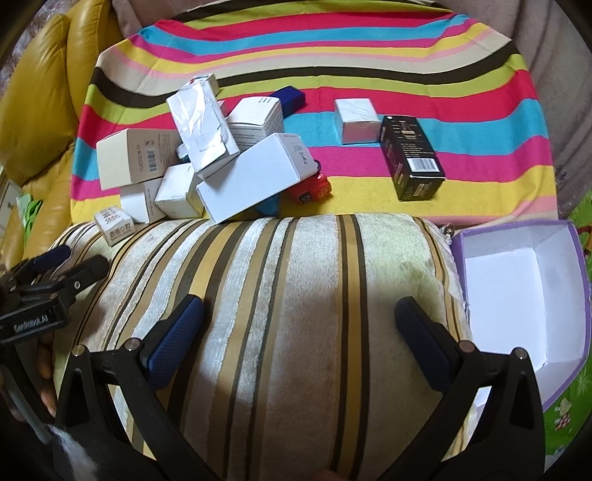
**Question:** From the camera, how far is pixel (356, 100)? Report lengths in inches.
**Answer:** about 8.5 in

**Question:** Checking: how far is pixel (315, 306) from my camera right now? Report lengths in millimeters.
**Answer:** about 100 mm

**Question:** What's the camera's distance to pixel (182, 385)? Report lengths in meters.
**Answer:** about 0.071 m

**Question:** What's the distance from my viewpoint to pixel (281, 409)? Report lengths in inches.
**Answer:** about 2.6 in

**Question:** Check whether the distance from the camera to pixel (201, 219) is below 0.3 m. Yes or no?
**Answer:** yes

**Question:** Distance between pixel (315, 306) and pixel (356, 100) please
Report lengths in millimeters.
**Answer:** about 221 mm

